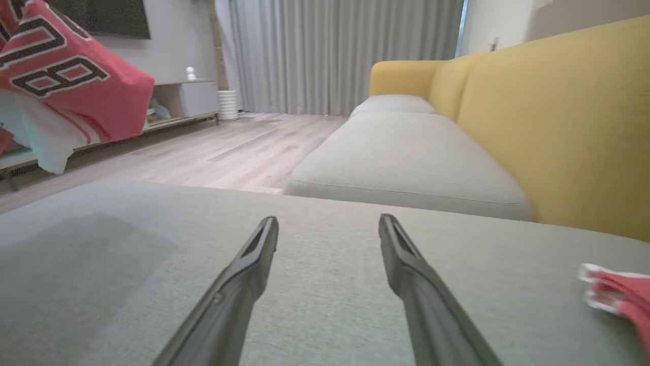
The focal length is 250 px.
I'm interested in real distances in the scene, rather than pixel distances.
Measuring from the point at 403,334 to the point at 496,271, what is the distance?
133 mm

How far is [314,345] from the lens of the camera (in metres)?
0.18

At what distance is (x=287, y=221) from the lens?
0.33 meters

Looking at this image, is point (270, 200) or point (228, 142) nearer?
point (270, 200)

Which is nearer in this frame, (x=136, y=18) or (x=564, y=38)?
(x=564, y=38)

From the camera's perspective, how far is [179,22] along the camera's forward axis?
262.5cm

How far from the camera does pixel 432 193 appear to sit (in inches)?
20.73

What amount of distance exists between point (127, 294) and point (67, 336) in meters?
0.05

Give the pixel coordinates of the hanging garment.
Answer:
(66, 77)

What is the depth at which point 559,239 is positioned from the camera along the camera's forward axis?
12.16 inches

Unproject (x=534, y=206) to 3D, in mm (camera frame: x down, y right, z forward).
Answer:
(7, 460, 538)

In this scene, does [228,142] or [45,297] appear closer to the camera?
[45,297]

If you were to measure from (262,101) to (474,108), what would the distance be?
130.66 inches

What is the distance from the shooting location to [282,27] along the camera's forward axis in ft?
10.77

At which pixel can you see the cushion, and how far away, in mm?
(325, 284), 229 mm

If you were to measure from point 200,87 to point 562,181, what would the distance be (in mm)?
2977

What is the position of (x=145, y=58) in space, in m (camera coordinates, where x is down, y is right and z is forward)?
(-1.389, -1.720, 2.326)

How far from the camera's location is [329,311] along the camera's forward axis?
0.20m

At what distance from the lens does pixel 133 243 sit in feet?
0.95
